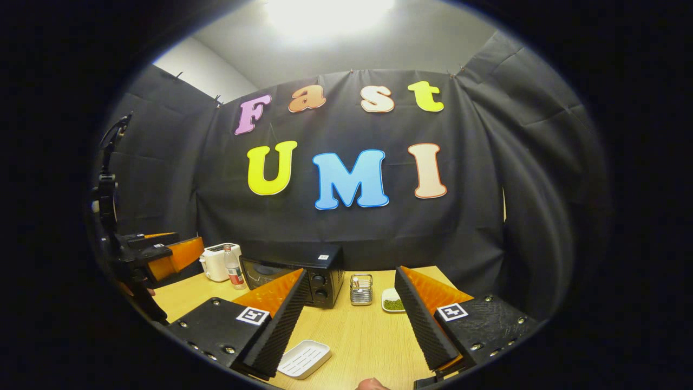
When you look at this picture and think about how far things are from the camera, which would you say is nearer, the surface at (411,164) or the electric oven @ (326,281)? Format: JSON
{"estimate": "electric oven @ (326,281)"}

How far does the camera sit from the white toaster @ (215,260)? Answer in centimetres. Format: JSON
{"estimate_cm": 53.6}

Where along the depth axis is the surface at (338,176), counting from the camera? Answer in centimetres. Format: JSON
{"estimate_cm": 79.0}

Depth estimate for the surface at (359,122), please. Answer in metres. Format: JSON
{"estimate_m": 0.796}

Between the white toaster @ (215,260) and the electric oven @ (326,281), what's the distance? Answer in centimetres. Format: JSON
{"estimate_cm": 51.8}

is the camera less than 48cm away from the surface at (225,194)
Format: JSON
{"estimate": false}

